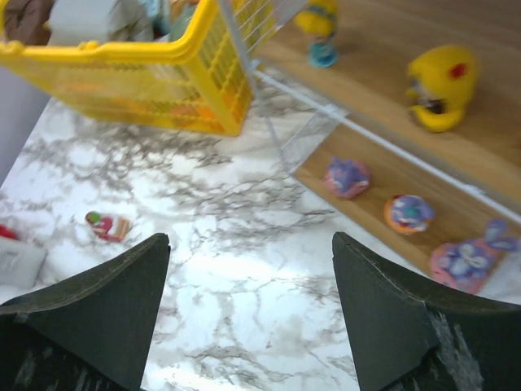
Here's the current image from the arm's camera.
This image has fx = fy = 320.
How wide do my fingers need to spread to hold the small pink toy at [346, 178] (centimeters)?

5.9 cm

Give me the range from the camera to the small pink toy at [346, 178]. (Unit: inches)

16.9 in

